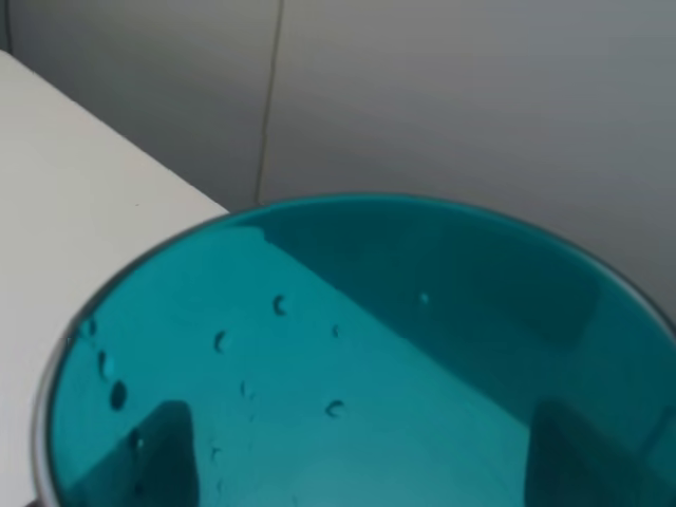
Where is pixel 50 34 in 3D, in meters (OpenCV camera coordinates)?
(-0.274, -0.208, 0.613)

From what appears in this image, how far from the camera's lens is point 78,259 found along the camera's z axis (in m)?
0.354

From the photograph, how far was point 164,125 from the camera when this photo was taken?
577mm

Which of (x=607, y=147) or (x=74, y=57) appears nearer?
(x=607, y=147)

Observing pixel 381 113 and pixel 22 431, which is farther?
pixel 381 113

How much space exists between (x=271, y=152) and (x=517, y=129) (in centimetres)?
20.4

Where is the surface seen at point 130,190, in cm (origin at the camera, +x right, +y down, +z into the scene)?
(-13.3, -4.1, 41.0)

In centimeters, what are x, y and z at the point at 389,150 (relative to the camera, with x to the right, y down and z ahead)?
(3.4, -7.2, 44.6)

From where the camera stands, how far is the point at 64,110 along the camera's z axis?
1.556 ft

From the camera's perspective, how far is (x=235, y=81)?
0.501 m

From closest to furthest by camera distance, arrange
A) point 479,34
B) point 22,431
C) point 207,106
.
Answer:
1. point 22,431
2. point 479,34
3. point 207,106

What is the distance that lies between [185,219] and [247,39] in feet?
0.522

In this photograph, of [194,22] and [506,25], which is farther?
[194,22]

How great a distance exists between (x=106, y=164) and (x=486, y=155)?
24.7cm

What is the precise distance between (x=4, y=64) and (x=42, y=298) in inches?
10.96

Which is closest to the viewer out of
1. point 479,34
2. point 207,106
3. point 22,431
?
point 22,431

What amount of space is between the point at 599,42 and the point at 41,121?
365mm

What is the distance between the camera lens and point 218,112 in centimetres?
52.9

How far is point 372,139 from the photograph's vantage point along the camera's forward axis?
450 millimetres

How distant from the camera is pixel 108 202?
39.7cm

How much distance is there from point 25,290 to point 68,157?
0.128 m

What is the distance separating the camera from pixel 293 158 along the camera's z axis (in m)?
0.503

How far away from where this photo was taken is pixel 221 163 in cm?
55.7
